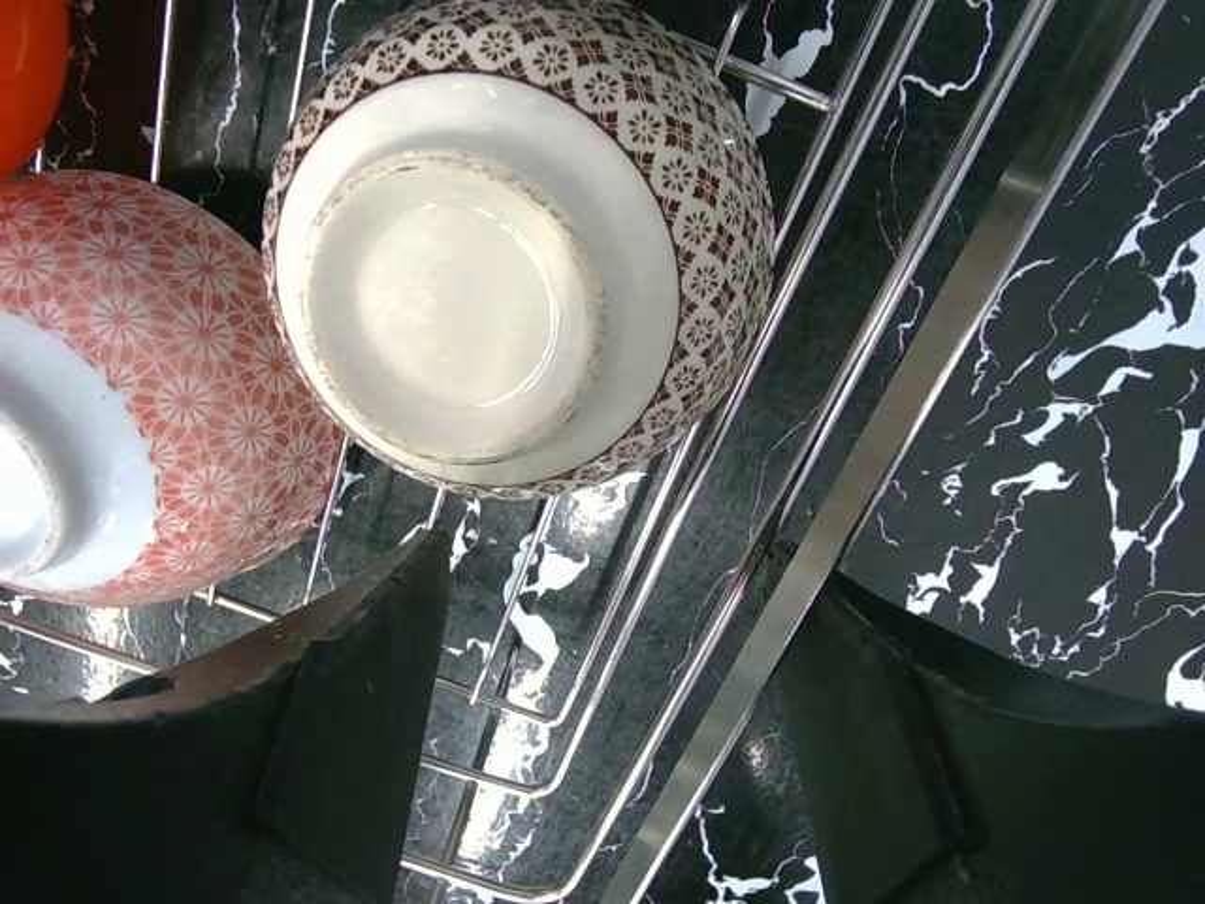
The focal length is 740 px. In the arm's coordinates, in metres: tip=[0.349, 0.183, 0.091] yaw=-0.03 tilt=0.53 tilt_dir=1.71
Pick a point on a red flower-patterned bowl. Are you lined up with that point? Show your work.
Red flower-patterned bowl: at (170, 451)
Spot straight below the gripper: (629, 434)
Offset right in the picture ≈ -0.097 m
Offset up in the picture ≈ 0.016 m, after correcting for the viewing angle (in raw pixels, the point is below the landing spot)
Picture right, in the arm's axes = (cos(yaw), sin(yaw)) = (cos(-0.03), sin(-0.03)) = (1.000, -0.030)
Picture up, in the arm's axes = (-sin(yaw), cos(yaw)) = (0.030, 1.000)
Move = offset right × picture right + offset up × picture up = -0.097 × (1.000, -0.030) + 0.016 × (0.030, 1.000) = (-0.097, 0.019) m
Target = tip + move = (0.349, 0.183) + (-0.097, 0.019) = (0.252, 0.202) m
Distance to move = √((-0.097)² + 0.019²) = 0.099 m
Lined up (within 0.02 m)? 0.099 ≥ 0.02, so no
